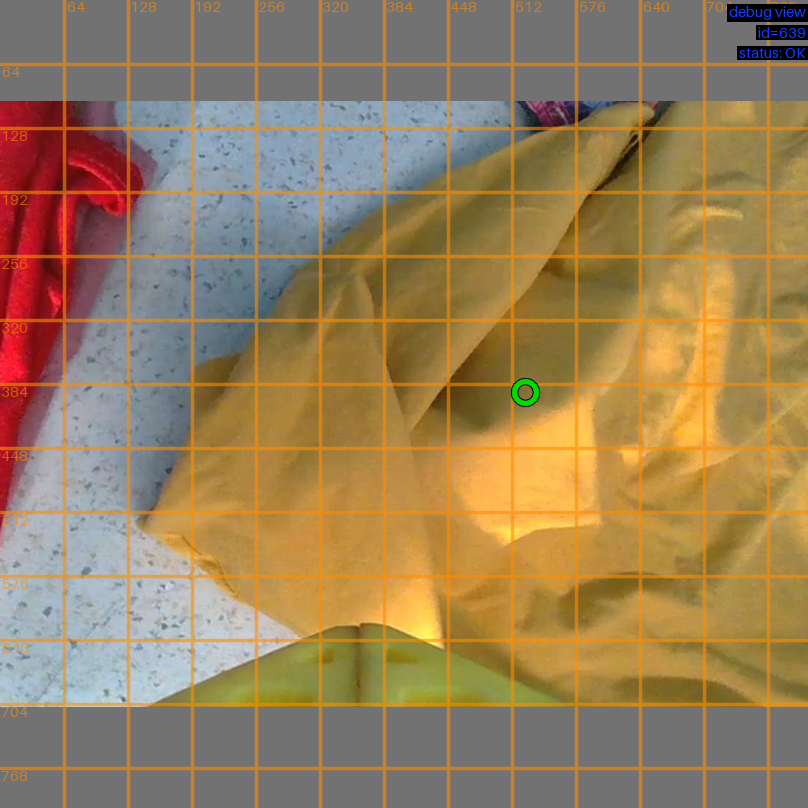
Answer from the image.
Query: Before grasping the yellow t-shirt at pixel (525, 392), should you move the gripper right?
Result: yes
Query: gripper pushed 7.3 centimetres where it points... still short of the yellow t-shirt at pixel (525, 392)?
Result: yes
